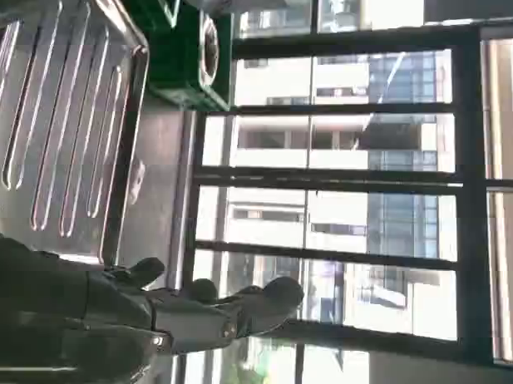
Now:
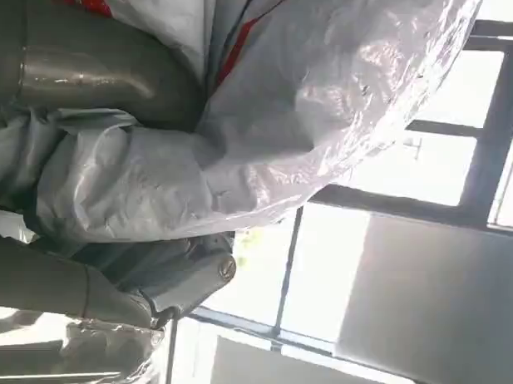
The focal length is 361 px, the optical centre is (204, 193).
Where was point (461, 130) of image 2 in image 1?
[436, 264]
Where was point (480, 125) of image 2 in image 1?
[455, 260]
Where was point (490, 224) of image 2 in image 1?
[497, 360]
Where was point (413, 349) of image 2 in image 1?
out of view
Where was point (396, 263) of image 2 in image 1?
out of view
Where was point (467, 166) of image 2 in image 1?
[455, 299]
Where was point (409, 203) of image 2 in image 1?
[405, 339]
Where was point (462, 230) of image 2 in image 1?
[471, 366]
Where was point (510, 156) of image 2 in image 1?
[492, 289]
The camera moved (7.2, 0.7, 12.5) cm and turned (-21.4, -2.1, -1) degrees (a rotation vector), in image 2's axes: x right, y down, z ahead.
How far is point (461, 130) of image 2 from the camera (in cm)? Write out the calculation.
Same point in image 1: (436, 264)
Lens distortion: small
Without the rotation = (436, 264) rotated by (21.4, 2.1, 1) degrees = (454, 132)
Parallax in x = 454 − 461 = -7 px, too small to triangulate
Depth ≈ 201.6 cm
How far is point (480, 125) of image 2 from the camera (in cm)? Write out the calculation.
Same point in image 1: (455, 260)
Lens distortion: small
Without the rotation = (455, 260) rotated by (21.4, 2.1, 1) degrees = (475, 128)
Parallax in x = 475 − 480 = -5 px, too small to triangulate
Depth ≈ 196.0 cm
